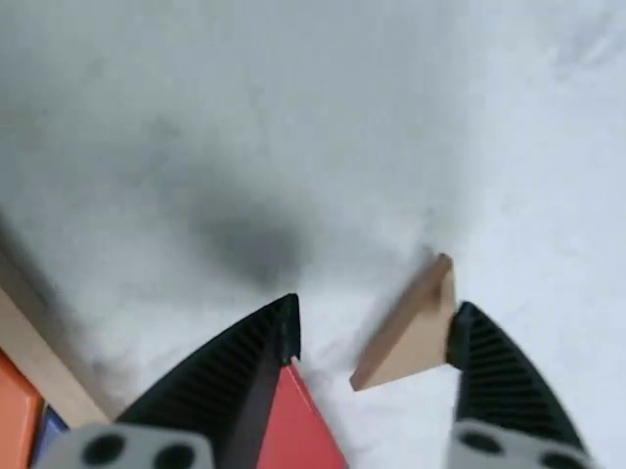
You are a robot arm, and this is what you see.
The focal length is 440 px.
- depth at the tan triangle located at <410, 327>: 0.14 metres
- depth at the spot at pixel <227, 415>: 0.08 metres
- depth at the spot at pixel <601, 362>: 0.17 metres
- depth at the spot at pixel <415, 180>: 0.13 metres
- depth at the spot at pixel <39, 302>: 0.12 metres
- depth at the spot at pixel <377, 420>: 0.16 metres
